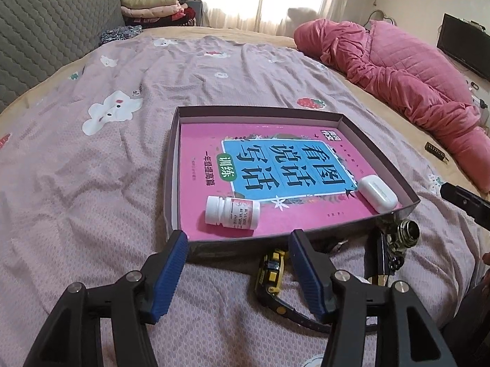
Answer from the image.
How long is the white pill bottle in reality? Answer in a sentence.
I'd say 1.8 inches.
I'd like to know the width of the white pill bottle. Answer in a sentence.
It measures about 1.0 inches.
Of the pink book and the pink quilt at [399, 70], which is a longer way from the camera? Answer in a sentence.
That would be the pink quilt.
Which one is more distant from the lens: the metal camera-shaped trinket or the yellow-and-black watch? Tell me briefly.
The metal camera-shaped trinket, I'd say.
what is distance of the white pill bottle to the camera
Tell me briefly.
About 7.0 inches from the camera.
